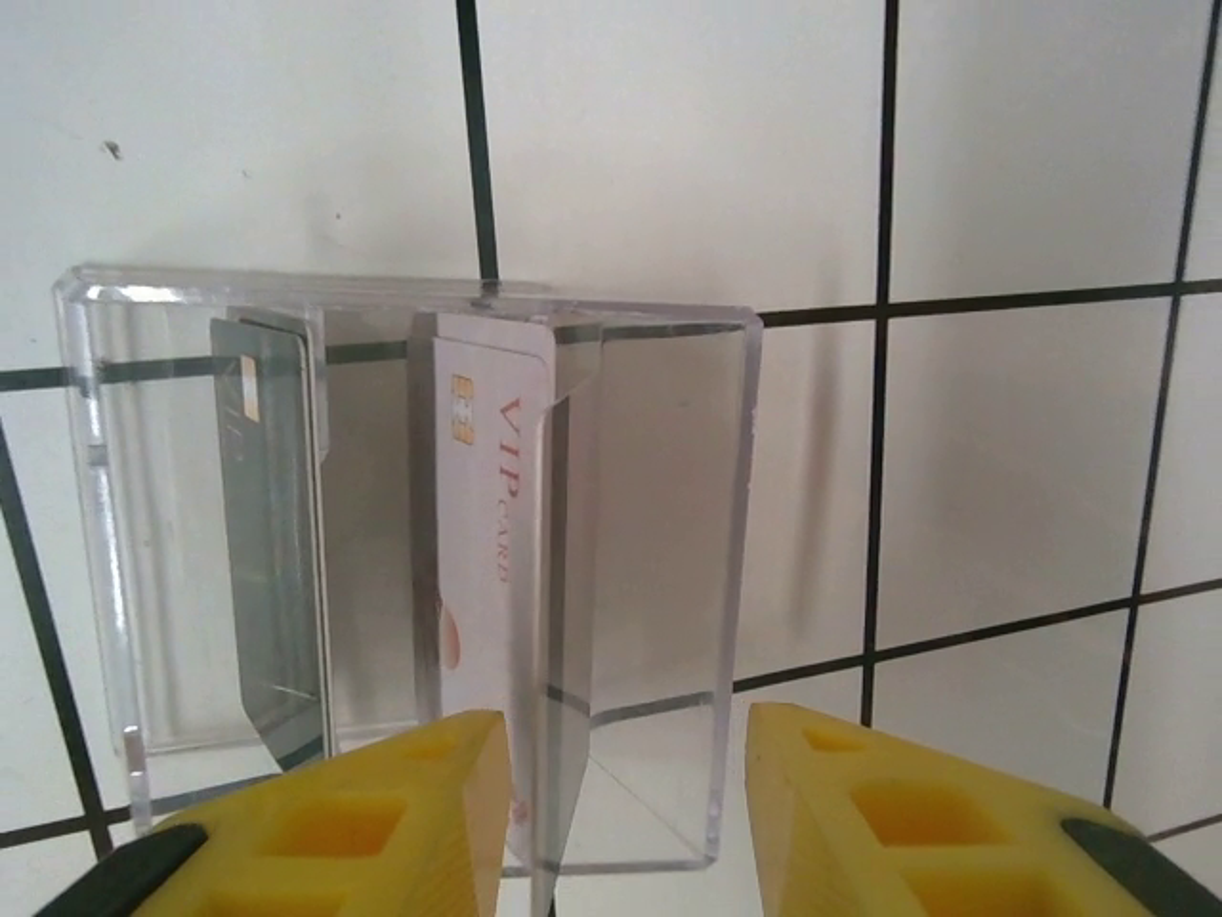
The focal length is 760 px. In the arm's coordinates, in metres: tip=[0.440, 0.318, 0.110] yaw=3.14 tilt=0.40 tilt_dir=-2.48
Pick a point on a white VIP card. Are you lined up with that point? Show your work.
White VIP card: pixel (493, 363)
Where the gripper would land: (497, 533)
Gap right in the image ≈ -0.007 m
Gap up in the image ≈ 0.045 m
Image right, in the arm's axes = (cos(yaw), sin(yaw)) = (cos(3.14), sin(3.14)) = (-1.000, 0.002)
Image up, in the arm's axes = (-sin(yaw), cos(yaw)) = (-0.002, -1.000)
Move = gap right × image right + gap up × image up = -0.007 × (-1.000, 0.002) + 0.045 × (-0.002, -1.000) = (0.007, -0.045) m
Goal = tip + move = (0.440, 0.318) + (0.007, -0.045) = (0.447, 0.273) m
Length of the move = √(0.007² + (-0.045)²) = 0.046 m
Lined up (within 0.02 m)? 0.046 ≥ 0.02, so no
